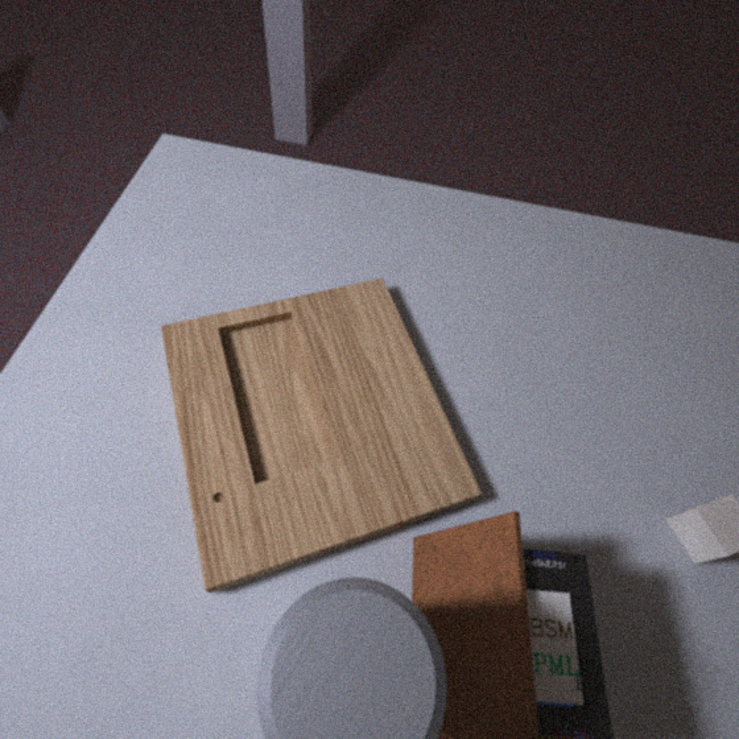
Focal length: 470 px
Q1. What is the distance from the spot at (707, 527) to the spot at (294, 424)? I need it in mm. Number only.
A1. 249

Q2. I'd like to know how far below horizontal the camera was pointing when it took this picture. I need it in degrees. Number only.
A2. 59

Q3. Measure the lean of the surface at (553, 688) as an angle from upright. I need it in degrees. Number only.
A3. 90

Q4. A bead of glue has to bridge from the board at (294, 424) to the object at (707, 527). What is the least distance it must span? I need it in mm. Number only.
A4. 121

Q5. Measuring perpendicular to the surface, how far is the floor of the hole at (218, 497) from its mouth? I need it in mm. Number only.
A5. 3

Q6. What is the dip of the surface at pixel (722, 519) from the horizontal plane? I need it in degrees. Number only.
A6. 0

